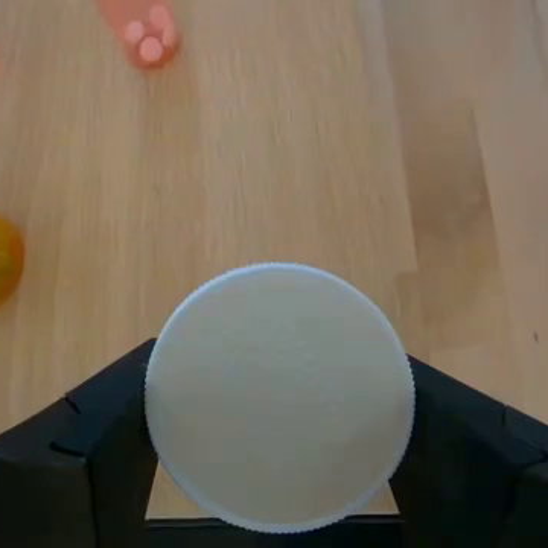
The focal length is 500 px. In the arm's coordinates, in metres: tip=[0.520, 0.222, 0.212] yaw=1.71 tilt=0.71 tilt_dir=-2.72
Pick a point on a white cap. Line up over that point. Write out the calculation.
White cap: at (279, 398)
Where the gripper would land: (271, 365)
Gap right in the picture ≈ 0.005 m
Gap up in the picture ≈ -0.009 m
Picture right, in the arm's axes = (cos(yaw), sin(yaw)) = (cos(1.71), sin(1.71)) = (-0.139, 0.990)
Picture up, in the arm's axes = (-sin(yaw), cos(yaw)) = (-0.990, -0.139)
Move = gap right * picture right + gap up * picture up = 0.005 * (-0.139, 0.990) + (-0.009) * (-0.990, -0.139) = (0.008, 0.006) m
Goal = tip + move = (0.520, 0.222) + (0.008, 0.006) = (0.528, 0.228) m
Length of the move = sqrt(0.008^2 + 0.006^2) = 0.010 m
Lined up before the move (within 0.02 m)? 0.010 < 0.02, so yes
